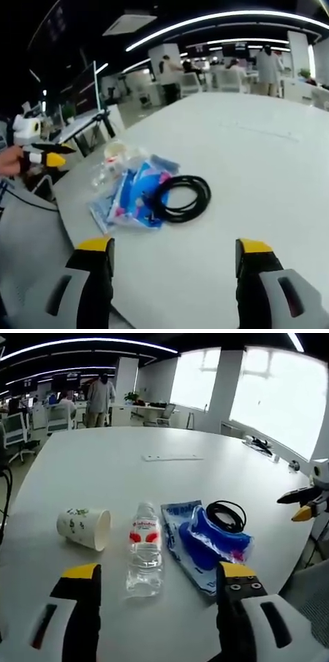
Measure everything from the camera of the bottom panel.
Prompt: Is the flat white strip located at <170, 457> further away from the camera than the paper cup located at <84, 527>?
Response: Yes

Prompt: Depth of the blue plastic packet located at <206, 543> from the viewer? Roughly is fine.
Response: About 25 centimetres

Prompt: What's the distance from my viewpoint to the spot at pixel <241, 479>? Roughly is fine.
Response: About 60 centimetres

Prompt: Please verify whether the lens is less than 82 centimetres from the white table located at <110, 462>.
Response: Yes

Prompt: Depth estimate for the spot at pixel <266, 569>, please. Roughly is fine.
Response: About 25 centimetres

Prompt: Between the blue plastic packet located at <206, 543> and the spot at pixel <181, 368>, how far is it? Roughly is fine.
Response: About 497 centimetres

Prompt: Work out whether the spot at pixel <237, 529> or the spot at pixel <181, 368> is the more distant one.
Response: The spot at pixel <181, 368>

